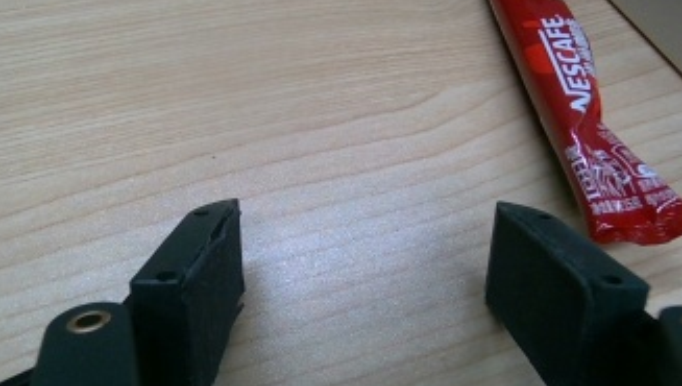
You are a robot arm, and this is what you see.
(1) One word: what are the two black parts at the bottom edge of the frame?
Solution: Gripper
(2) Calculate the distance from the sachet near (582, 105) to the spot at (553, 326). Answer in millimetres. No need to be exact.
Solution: 71 mm
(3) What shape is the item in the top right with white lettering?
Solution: long, narrow stick
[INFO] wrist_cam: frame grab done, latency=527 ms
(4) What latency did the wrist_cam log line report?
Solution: 527 ms
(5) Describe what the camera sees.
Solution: Two black gripper fingers are open over a light wood-grain surface, with a red Nescafe stick packet at the upper right.
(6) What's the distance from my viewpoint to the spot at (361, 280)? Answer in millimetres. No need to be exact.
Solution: 110 mm
